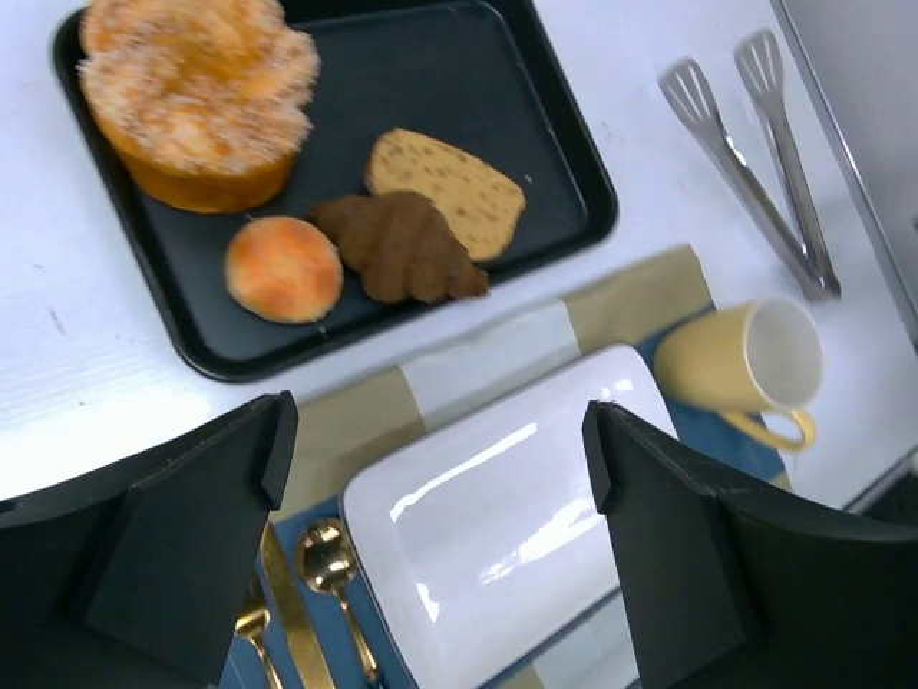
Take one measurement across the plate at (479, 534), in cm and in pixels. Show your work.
Physical span ≈ 15.0 cm
Edges: (475, 414), (575, 615)
Span in the image = √((575 - 475)² + (615 - 414)²) = 225 px
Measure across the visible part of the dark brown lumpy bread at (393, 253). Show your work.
Physical span ≈ 6.2 cm
Edges: (361, 278), (442, 217)
Span in the image = √((442 - 361)² + (278 - 217)²) = 101 px
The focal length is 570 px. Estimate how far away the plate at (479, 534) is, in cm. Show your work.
Distance = focal length × physical span / span in the image = 570 × 15.0 / 225 = 38.0 cm
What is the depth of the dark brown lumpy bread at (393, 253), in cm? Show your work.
Distance = focal length × physical span / span in the image = 570 × 6.2 / 101 = 35.0 cm
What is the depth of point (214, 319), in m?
0.34
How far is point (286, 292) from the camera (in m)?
0.33
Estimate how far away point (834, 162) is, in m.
0.61
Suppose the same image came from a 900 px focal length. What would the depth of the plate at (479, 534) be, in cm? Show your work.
Distance = focal length × physical span / span in the image = 900 × 15.0 / 225 = 60.0 cm
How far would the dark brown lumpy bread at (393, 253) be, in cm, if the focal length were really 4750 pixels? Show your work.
Distance = focal length × physical span / span in the image = 4750 × 6.2 / 101 = 291.6 cm
